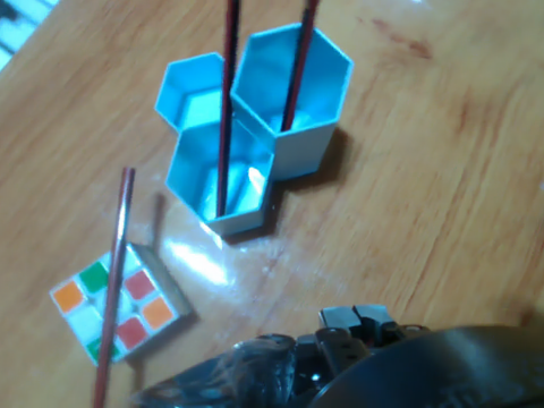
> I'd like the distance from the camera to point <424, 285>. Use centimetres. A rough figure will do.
36 cm.
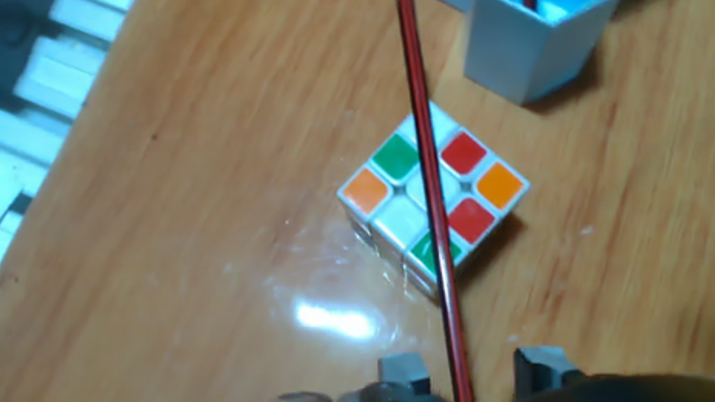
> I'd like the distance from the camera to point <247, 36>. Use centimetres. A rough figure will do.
36 cm.
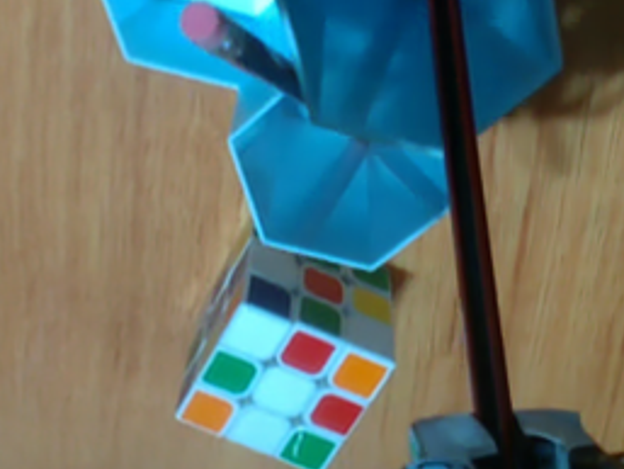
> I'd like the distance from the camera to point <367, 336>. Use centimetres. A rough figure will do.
36 cm.
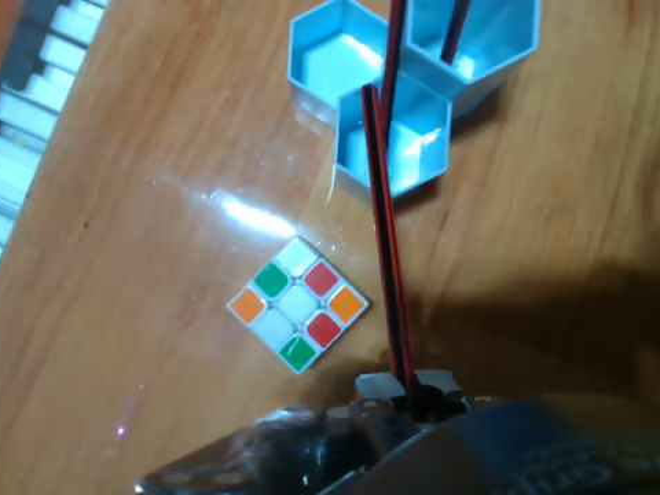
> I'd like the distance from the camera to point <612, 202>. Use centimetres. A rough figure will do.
39 cm.
